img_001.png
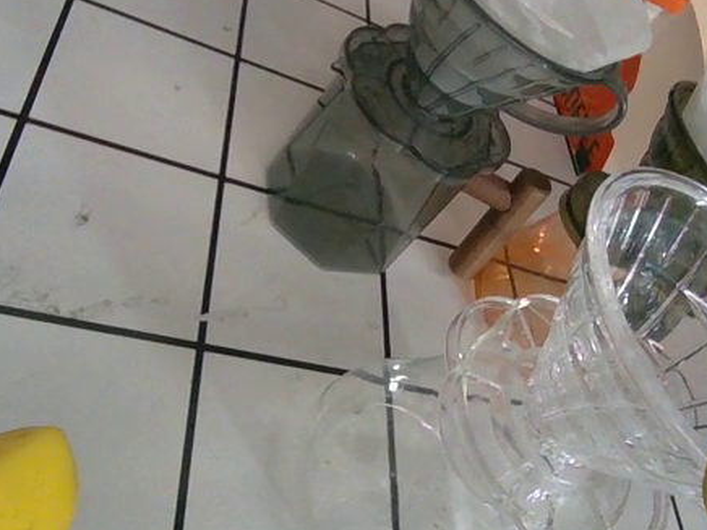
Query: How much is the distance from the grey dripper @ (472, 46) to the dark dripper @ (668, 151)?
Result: about 11.3 centimeters
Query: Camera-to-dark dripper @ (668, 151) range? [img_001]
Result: about 28.2 centimeters
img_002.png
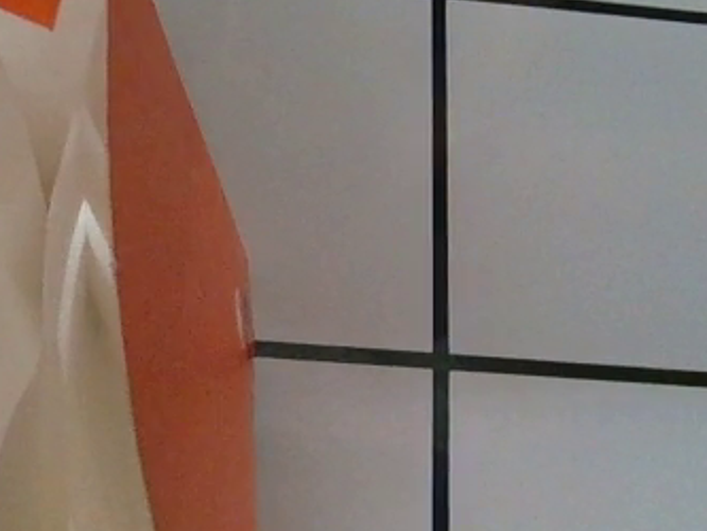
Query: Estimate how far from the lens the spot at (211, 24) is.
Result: about 21.4 centimeters
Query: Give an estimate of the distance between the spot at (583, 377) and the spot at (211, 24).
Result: about 12.7 centimeters
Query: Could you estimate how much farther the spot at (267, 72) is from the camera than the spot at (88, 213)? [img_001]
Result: about 10.9 centimeters
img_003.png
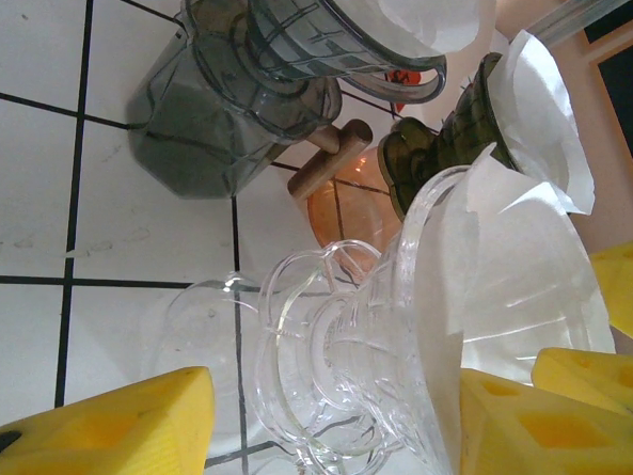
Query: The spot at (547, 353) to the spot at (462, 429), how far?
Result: about 7.1 centimeters
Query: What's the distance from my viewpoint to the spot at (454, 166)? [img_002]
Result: about 21.7 centimeters
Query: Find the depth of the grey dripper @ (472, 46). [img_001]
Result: about 23.6 centimeters
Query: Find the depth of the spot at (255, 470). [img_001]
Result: about 28.1 centimeters
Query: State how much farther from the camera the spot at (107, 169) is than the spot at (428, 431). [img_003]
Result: about 16.6 centimeters
